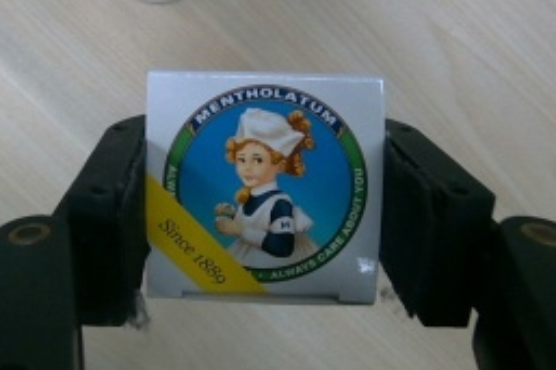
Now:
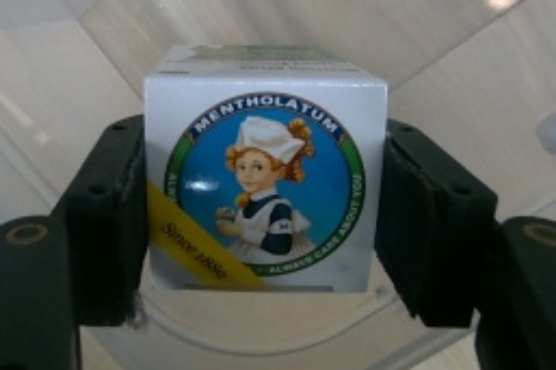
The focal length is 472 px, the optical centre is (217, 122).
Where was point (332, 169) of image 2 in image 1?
moved
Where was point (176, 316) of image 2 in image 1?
hidden
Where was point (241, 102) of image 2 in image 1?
moved
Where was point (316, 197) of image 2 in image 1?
moved
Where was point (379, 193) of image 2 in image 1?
on the gripper
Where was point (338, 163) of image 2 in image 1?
moved
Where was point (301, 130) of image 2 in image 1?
moved
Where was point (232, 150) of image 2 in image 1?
moved
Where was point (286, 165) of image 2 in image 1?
moved
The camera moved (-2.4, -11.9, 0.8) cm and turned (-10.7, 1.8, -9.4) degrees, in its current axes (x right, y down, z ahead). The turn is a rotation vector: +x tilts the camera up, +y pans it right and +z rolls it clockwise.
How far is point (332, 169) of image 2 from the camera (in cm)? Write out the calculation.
Match in image 1: it moved, so can't triangulate
Depth ~ 8.8 cm
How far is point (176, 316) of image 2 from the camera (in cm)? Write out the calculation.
Match in image 1: hidden, so can't triangulate
Depth ~ 20.3 cm
